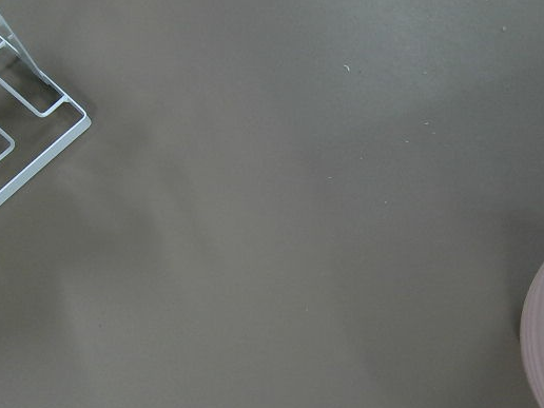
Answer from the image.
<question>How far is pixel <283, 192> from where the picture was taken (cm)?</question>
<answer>40.0 cm</answer>
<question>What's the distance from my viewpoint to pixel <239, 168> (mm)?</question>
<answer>405 mm</answer>
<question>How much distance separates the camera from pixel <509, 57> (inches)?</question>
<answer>17.8 in</answer>
